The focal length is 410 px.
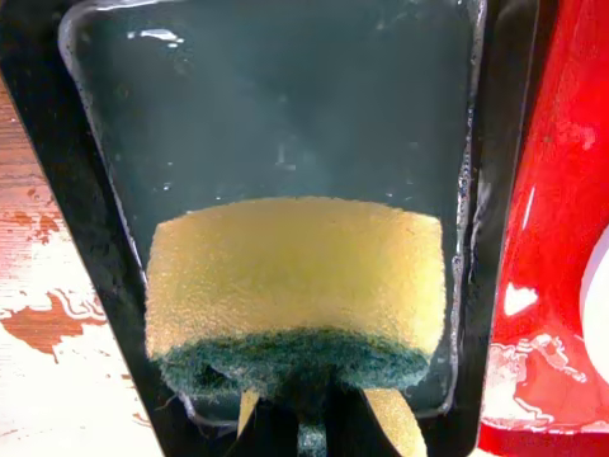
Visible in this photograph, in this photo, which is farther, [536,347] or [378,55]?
[536,347]

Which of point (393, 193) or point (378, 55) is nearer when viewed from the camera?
point (378, 55)

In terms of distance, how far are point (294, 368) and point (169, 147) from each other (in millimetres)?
153

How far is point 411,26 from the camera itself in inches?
6.60

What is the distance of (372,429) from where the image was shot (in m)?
0.062

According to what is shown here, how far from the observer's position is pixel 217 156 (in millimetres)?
199

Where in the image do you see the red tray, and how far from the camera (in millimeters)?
[570, 191], 200 millimeters

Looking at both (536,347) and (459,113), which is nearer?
(459,113)

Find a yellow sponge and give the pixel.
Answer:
(292, 286)

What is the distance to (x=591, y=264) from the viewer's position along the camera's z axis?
0.216 meters

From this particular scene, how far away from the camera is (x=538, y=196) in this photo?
0.664ft

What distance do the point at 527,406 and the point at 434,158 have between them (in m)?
0.196

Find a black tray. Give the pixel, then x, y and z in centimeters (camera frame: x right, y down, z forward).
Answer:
(72, 191), at (-10.3, -1.7, 18.6)

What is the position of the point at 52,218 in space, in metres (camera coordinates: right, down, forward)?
(-0.137, -0.005, 0.227)

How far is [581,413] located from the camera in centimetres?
27.3

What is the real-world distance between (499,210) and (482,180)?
0.057 feet

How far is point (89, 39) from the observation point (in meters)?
0.176

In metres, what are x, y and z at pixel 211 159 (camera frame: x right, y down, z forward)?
(-0.045, -0.033, 0.200)

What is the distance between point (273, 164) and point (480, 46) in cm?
10.4

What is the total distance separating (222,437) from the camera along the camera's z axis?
0.274 meters
